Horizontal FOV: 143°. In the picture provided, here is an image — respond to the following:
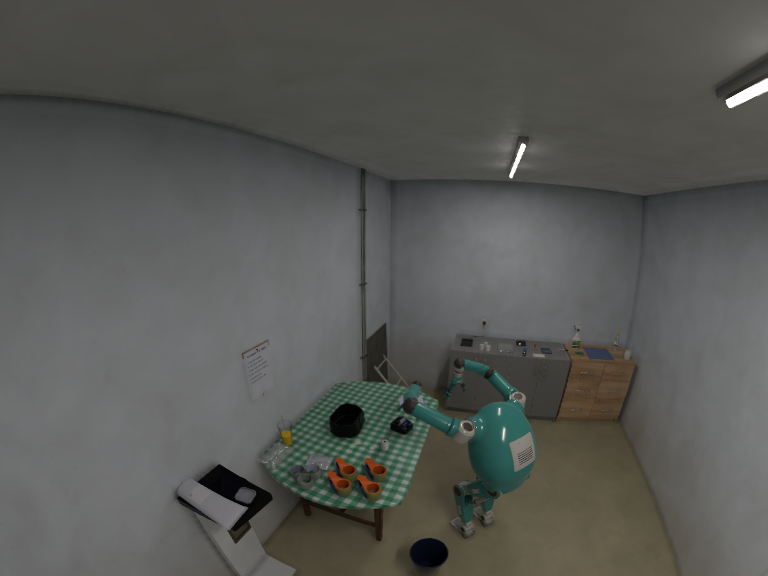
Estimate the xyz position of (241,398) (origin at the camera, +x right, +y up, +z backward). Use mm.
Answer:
(-773, -600, -1474)

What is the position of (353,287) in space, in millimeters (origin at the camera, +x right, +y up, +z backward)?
(-275, 5, -2765)

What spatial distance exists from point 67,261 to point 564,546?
3116mm

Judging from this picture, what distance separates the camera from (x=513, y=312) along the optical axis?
331.4 centimetres

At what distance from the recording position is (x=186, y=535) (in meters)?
0.967

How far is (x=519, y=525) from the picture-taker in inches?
65.82

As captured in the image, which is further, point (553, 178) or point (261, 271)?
point (553, 178)

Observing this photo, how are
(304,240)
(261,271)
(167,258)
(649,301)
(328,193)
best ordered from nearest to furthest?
(167,258) < (261,271) < (304,240) < (328,193) < (649,301)

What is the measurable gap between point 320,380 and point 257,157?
166.5 cm

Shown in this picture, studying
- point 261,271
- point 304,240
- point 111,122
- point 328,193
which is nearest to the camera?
point 111,122

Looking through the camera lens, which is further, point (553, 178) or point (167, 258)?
point (553, 178)

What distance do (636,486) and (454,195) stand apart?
3.574 meters

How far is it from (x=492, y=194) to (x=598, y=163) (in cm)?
151.9

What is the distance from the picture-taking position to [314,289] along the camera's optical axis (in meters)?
2.143

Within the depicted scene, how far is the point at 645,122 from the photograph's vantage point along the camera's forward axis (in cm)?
80.9

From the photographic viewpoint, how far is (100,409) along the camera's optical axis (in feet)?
2.336

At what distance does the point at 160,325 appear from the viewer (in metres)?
1.006

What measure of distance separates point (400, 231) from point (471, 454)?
8.649 feet

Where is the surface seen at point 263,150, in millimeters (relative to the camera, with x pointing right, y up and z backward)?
(-661, 754, -1483)

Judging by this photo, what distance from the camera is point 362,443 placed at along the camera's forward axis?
5.818ft

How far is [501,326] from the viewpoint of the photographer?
11.133 ft

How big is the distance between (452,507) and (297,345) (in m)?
1.746

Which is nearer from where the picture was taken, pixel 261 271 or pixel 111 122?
pixel 111 122
